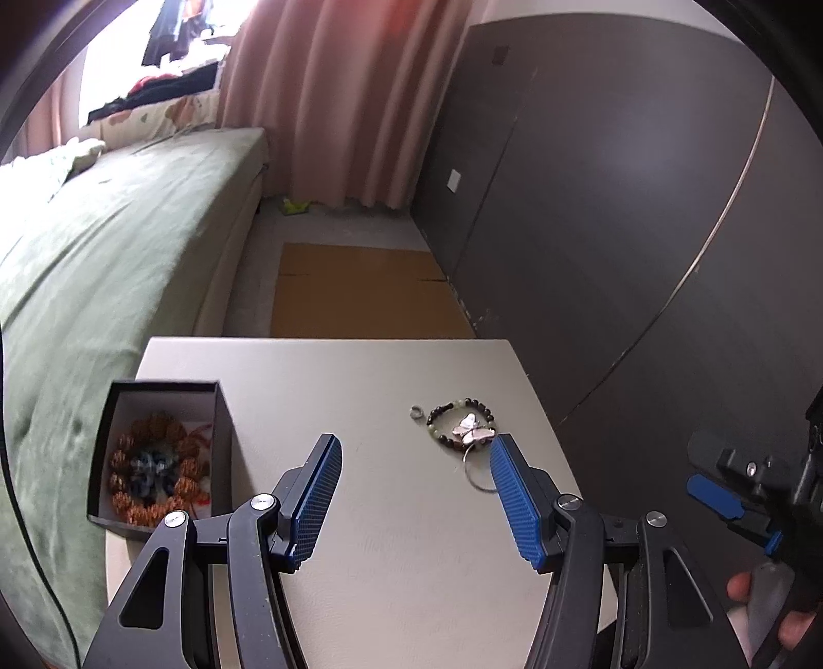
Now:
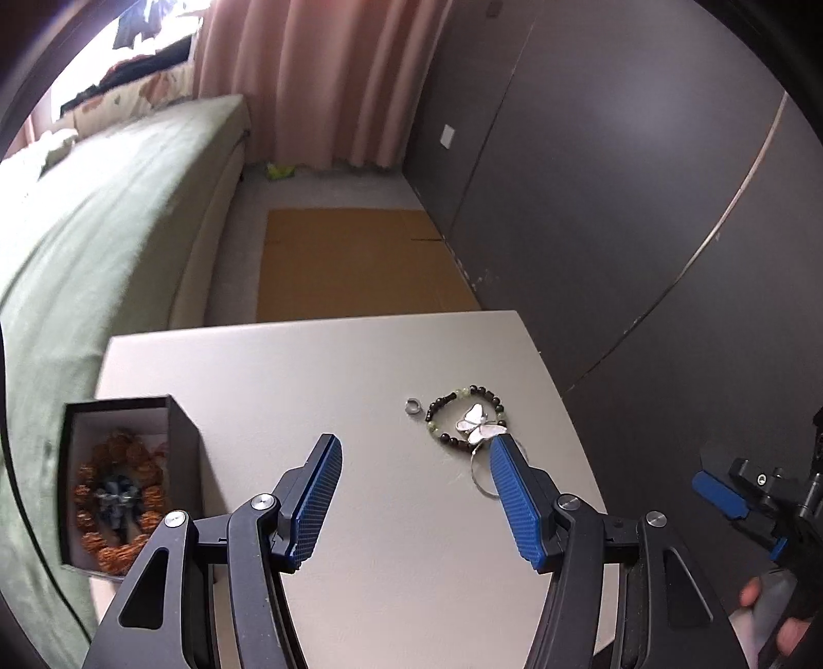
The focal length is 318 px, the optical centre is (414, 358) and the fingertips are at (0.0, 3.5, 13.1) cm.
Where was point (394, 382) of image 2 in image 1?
[398, 392]
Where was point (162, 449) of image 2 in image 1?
[200, 429]
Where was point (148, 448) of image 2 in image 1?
[186, 427]
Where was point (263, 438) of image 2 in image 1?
[287, 430]
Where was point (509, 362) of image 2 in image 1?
[500, 382]
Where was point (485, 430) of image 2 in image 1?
[477, 433]
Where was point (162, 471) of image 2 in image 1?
[199, 447]
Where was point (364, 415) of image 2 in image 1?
[371, 418]
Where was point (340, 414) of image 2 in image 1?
[350, 416]
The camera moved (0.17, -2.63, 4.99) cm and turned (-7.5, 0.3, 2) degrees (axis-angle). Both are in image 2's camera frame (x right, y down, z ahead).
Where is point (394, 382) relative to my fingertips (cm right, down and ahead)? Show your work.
Match in image 1: (398, 392)
Lens distortion: small
With the camera's turn undone = (398, 392) rotated by (7.5, -0.3, -2) degrees = (397, 351)
Parallax in y = 351 - 382 = -31 px
Pixels from centre = 351 - 358 = -7 px
Depth = (focal length * move down - pixels from centre * move ahead) / parallax = (318 * (-2.63) - (-7) * 4.99) / (-31) = (-836.34 - (-34.93)) / (-31) = -801.41 / (-31) = 25.9 cm
Right of the camera = (x - centre x) * depth / focal length = (394 - 414) * 25.9 / 318 = -1.6 cm
Down from the camera = (y - centre y) * depth / focal length = (382 - 358) * 25.9 / 318 = 2.0 cm
From the fingertips = (right, down, depth) - fingertips = (-1.6, 2.0, 25.9) - (0.0, 3.5, 13.1) = (-1.6, -1.5, 12.8) cm
Between the fingers? no
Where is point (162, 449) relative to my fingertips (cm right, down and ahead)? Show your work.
Match in image 1: (200, 429)
Lens distortion: too large to triangulate
Depth by eye ~ 16.8 cm
Right of the camera ~ -18.2 cm
Down from the camera ~ 6.5 cm
From the fingertips = (right, down, depth) - fingertips = (-18.2, 6.5, 16.8) - (0.0, 3.5, 13.1) = (-18.2, 3.0, 3.7) cm
Between the fingers? no
